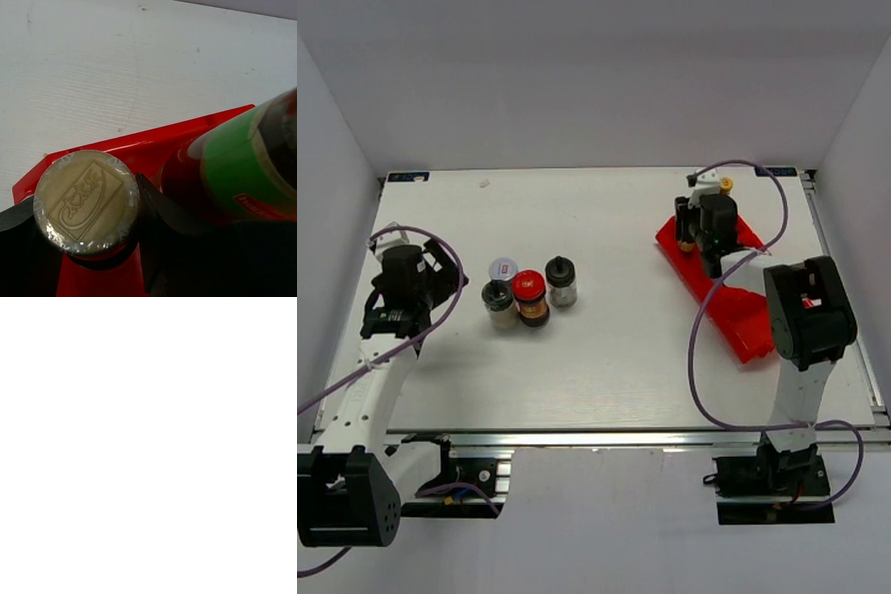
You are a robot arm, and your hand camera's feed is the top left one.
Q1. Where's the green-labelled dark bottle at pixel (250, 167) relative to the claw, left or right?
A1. right

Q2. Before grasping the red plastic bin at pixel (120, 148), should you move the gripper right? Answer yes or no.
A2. yes

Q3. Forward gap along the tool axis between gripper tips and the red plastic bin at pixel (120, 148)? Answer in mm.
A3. 16 mm

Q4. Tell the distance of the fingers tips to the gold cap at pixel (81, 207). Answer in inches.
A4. 2.8 in

